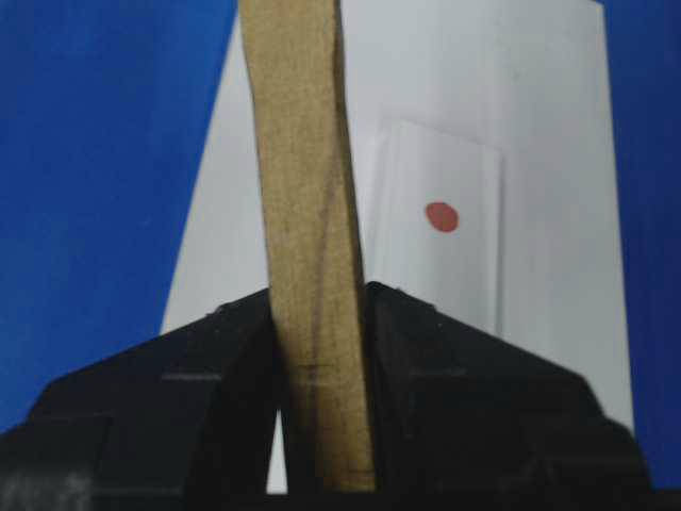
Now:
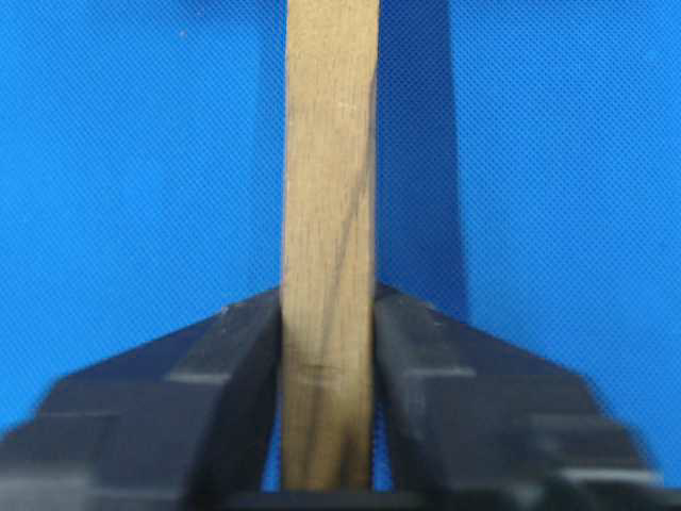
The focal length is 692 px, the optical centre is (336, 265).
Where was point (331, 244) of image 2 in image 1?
moved
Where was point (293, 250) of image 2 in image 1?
moved
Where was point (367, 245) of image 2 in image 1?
moved
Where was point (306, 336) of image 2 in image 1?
moved
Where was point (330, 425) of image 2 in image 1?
moved
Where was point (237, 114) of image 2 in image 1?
out of view
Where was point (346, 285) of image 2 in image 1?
moved
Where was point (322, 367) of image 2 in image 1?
moved
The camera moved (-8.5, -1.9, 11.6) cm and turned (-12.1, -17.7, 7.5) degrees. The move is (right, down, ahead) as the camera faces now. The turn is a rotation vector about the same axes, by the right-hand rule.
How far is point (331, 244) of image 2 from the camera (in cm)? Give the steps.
Same point in image 1: it moved, so can't triangulate
Estimated depth ≈ 12.9 cm
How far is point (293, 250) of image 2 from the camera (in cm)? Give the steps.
Same point in image 1: it moved, so can't triangulate
Estimated depth ≈ 12.9 cm
